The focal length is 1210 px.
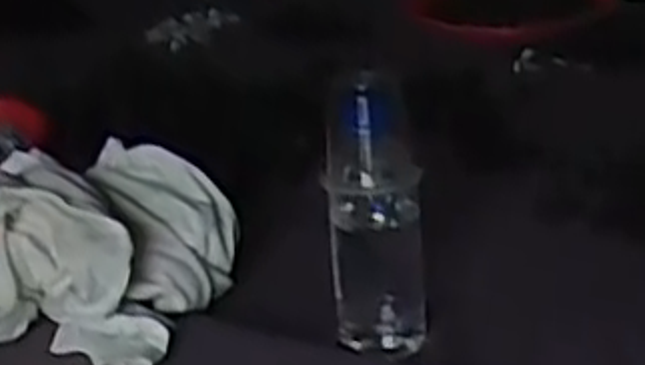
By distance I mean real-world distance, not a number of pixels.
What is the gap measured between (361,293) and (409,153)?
0.101 metres

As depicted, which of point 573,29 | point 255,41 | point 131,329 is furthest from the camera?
point 255,41

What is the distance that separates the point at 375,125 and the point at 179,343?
191 millimetres

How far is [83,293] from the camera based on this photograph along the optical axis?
2.554 feet

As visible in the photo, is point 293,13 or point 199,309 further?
point 293,13

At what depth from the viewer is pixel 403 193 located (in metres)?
0.769

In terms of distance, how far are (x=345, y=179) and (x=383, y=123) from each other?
0.139 ft

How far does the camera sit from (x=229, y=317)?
2.717 feet

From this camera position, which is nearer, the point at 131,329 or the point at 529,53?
the point at 131,329

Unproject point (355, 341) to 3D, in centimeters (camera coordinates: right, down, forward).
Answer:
(2.2, 10.7, 81.2)

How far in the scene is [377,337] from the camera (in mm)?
817

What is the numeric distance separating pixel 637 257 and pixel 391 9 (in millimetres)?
620

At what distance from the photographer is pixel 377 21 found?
58.52 inches

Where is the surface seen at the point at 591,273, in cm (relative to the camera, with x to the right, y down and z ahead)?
(19.5, 6.6, 87.0)

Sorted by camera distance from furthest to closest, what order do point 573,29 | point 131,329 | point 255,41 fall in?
point 255,41
point 573,29
point 131,329

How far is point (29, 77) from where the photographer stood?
1438mm

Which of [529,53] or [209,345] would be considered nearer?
[209,345]

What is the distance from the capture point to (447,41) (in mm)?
1415

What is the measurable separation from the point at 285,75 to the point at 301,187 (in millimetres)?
336

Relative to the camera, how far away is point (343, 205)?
770mm

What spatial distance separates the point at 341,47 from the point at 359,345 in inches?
30.81

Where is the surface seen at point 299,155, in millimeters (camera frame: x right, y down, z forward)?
(-20, -24, 1090)

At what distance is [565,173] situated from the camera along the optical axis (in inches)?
40.59
